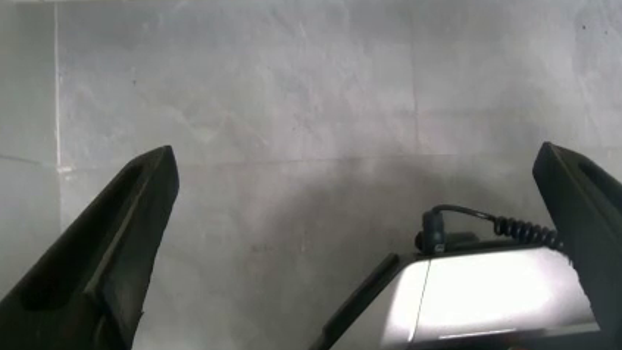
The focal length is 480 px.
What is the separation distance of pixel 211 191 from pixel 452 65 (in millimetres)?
418

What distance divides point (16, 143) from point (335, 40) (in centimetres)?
45.9

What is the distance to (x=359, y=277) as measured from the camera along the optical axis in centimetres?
73.8

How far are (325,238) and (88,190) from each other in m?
0.363

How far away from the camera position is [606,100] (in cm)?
75.8

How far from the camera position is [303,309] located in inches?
28.83

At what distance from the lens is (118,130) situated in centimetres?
72.9

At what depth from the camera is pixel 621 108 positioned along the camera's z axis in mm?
760

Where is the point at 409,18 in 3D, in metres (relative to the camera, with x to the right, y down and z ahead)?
(0.151, -0.239, 0.736)

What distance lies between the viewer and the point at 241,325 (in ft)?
2.389

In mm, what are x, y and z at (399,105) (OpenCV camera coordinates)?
(136, -107, 741)

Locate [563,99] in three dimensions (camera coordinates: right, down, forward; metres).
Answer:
(0.402, -0.120, 0.754)

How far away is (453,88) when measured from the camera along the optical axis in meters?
0.744

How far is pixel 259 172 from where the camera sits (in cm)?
73.4

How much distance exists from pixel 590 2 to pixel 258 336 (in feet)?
2.427

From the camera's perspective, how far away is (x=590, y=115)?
757mm

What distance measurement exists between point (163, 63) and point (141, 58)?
3.3 centimetres

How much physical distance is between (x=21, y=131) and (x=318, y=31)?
43.1 centimetres
